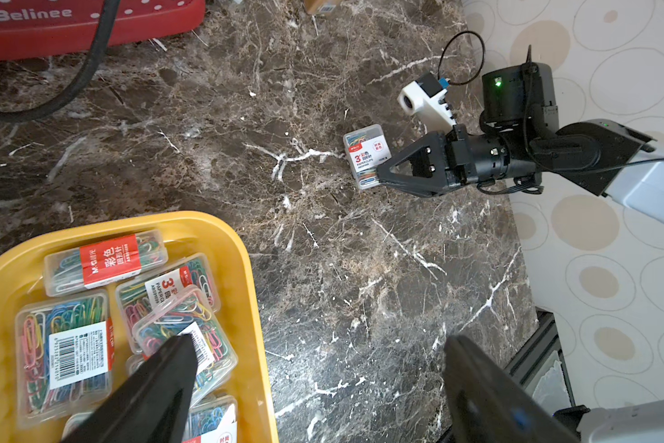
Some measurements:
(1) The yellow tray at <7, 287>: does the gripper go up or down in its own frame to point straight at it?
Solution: down
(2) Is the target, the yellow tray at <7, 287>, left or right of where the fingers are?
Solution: left
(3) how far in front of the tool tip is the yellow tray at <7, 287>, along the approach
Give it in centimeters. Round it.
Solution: 7 cm
